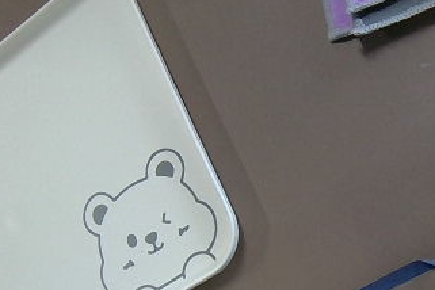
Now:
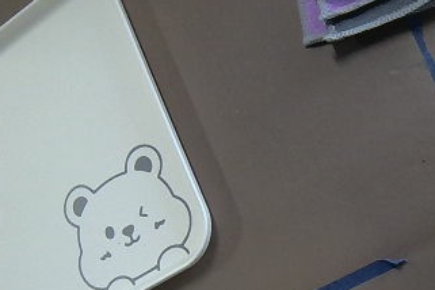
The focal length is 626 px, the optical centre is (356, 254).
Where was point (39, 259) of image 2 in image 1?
[60, 270]
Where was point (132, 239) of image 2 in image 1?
[155, 246]
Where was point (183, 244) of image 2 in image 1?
[209, 250]
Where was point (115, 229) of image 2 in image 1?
[138, 237]
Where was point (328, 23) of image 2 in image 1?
[355, 17]
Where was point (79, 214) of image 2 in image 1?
[99, 223]
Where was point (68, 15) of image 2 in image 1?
[82, 18]
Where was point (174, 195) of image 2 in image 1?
[198, 200]
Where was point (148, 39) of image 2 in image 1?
[166, 40]
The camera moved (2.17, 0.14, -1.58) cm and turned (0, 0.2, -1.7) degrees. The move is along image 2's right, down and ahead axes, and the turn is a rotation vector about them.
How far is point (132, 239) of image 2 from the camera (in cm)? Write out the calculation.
Same point in image 1: (155, 246)
Lens distortion: small
With the camera's turn undone = (155, 246) rotated by (0, -0.2, 1.7) degrees = (153, 240)
Shift in x = 153 - 132 = 21 px
Pixels from centre = 153 - 356 = -203 px
Depth = (focal length * move right - pixels from centre * move ahead) / shift = (626 * 2.17 - (-203) * (-1.58)) / 21 = (1358.42 - 320.74) / 21 = 1037.68 / 21 = 49.4 cm
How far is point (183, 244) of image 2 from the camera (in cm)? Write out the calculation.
Same point in image 1: (209, 250)
Lens distortion: small
With the camera's turn undone = (209, 250) rotated by (0, -0.2, 1.7) degrees = (207, 246)
Shift in x = 207 - 183 = 24 px
Pixels from centre = 207 - 356 = -149 px
Depth = (focal length * move right - pixels from centre * move ahead) / shift = (626 * 2.17 - (-149) * (-1.58)) / 24 = (1358.42 - 235.42) / 24 = 1123 / 24 = 46.8 cm
